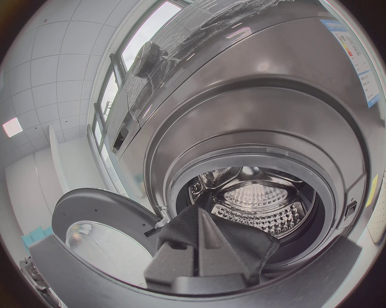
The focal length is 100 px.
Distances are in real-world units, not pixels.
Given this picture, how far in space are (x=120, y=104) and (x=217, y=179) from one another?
465mm

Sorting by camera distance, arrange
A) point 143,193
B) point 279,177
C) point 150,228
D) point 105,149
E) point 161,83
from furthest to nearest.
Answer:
point 105,149
point 279,177
point 143,193
point 150,228
point 161,83

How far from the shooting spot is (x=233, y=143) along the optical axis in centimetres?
11.5

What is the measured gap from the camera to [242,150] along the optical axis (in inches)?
4.26

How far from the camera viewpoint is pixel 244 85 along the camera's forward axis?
0.278 feet

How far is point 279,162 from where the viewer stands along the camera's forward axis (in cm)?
8.8

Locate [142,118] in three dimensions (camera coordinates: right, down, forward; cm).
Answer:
(-8.9, -6.2, 16.5)

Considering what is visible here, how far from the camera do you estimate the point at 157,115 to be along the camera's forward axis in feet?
0.480

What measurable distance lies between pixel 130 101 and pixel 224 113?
171mm

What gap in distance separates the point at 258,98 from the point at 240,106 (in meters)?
0.021

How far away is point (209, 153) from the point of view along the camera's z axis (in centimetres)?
13.1

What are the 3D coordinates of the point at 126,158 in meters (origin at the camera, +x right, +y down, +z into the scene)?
(-0.184, 0.010, 0.255)

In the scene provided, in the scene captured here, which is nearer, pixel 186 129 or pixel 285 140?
pixel 285 140

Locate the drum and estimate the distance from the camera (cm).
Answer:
(257,204), 40.2 cm

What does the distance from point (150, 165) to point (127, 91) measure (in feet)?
0.538

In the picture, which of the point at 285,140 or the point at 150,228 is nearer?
the point at 285,140

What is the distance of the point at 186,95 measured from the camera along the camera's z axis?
11.5 cm

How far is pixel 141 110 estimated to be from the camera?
158 mm
